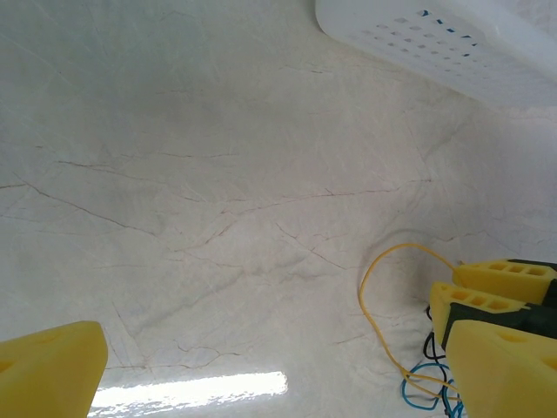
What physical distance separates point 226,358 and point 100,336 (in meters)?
0.113

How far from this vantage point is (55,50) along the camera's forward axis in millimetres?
155

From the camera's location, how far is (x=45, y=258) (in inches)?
6.02

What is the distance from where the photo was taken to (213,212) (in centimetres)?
18.9

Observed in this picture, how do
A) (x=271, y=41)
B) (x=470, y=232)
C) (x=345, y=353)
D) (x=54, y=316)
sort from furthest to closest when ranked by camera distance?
1. (x=470, y=232)
2. (x=345, y=353)
3. (x=271, y=41)
4. (x=54, y=316)

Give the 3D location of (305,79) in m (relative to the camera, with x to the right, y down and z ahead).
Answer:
(0.020, -0.082, 0.216)

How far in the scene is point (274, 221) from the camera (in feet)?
0.675

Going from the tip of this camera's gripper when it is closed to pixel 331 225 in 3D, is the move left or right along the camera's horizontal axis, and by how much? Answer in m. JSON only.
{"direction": "right", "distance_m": 0.037}

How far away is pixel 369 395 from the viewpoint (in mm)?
240

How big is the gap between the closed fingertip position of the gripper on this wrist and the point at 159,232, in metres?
0.105

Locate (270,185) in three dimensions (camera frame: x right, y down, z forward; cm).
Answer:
(-0.2, -1.4, 20.4)

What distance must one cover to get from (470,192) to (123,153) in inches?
10.77

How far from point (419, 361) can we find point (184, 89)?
257 millimetres

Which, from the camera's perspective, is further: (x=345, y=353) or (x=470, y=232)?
(x=470, y=232)

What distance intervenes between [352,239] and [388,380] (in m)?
0.110

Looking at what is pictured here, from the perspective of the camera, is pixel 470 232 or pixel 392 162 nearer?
pixel 392 162

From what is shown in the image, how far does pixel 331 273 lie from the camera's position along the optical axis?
225 millimetres

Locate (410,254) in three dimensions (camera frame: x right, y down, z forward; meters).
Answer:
(0.104, 0.034, 0.259)

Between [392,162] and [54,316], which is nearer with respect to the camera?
[54,316]

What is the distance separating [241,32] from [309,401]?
0.753ft

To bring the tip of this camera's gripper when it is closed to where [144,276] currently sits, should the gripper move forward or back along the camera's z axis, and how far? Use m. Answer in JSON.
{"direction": "forward", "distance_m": 0.079}

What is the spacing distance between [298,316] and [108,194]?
13.0 cm

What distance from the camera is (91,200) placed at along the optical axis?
16.1cm

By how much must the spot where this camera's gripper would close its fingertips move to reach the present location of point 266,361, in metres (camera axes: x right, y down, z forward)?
(-0.005, 0.055, 0.110)

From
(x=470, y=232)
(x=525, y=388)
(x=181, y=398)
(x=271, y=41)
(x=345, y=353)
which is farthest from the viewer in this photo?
(x=470, y=232)

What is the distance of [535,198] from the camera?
1.116 feet

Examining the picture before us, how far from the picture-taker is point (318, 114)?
0.722 feet
